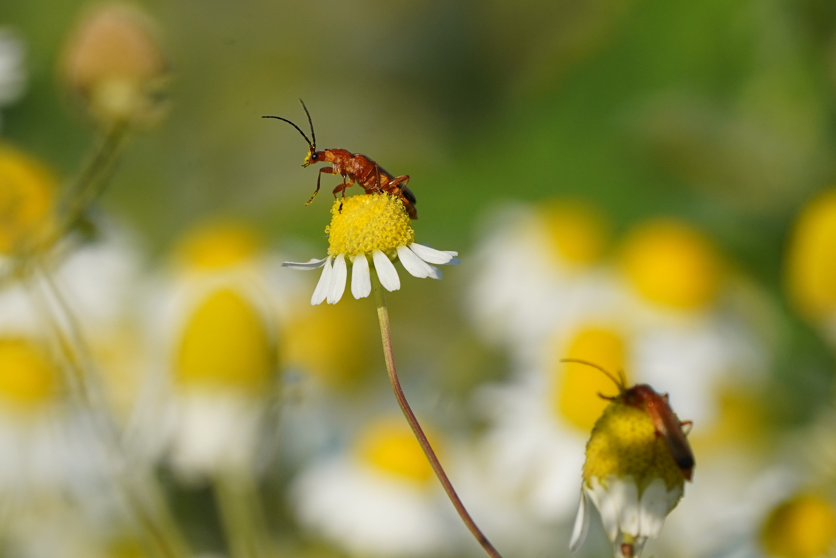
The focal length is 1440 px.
Prompt: is the camera less than 20 cm away from the red soldier beetle @ <354, 171>
Answer in JSON.
Response: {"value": true}

Prompt: Of the spot at <219, 334> and the spot at <647, 458>, which one is farther from the camera? Answer in JSON.
Response: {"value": "spot at <219, 334>"}

Prompt: Tell me the distance between the camera and the wilting daisy flower @ <373, 243>. I need it in cm. Answer in JSON.
Response: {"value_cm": 9.5}

Prompt: Please report the distance between the lens and the spot at <115, 117>. I need it in cm. Answer in JSON.
Response: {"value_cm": 12.9}

Prompt: Let me know the depth of the spot at <592, 478>. I need it in cm. Answer in JSON.
Response: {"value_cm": 9.4}

Prompt: how far the wilting daisy flower @ <373, 243> from the red soldier beetle @ <354, 171>
I need it in cm. Answer in JSON.
Response: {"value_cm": 1.0}

